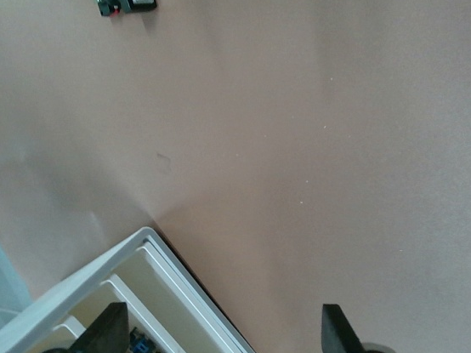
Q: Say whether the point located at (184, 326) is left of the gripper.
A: Yep
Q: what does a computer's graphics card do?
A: it processes and renders the images that get shown on the screen.
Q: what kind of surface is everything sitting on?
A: it's a smooth, plain brownish-grey surface with a few small specks and marks.
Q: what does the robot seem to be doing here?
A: it's hard to be certain, but it may be picking up small dark items and sorting them into the container with slots.
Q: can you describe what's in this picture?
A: a mostly bare brownish-grey surface with part of a white slotted container at the lower left, a small dark object at the top edge, and dark gripper fingers at the bottom.
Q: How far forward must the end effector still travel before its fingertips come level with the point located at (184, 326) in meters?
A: 0.316 meters
